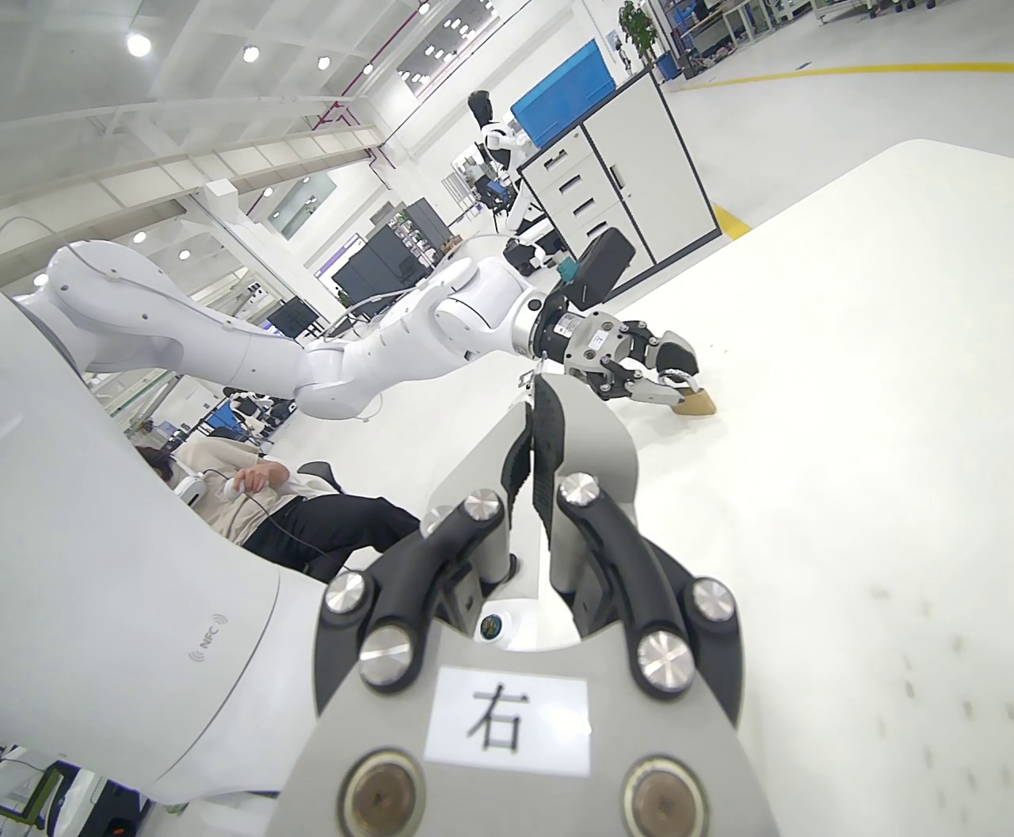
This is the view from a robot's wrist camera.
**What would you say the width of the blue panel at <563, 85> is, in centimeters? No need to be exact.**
23

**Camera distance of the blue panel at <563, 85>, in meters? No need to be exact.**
1.63

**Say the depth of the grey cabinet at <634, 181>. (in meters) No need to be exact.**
1.87

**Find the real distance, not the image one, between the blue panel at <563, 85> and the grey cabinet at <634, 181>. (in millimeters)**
556

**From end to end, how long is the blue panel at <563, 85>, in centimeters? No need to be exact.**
44

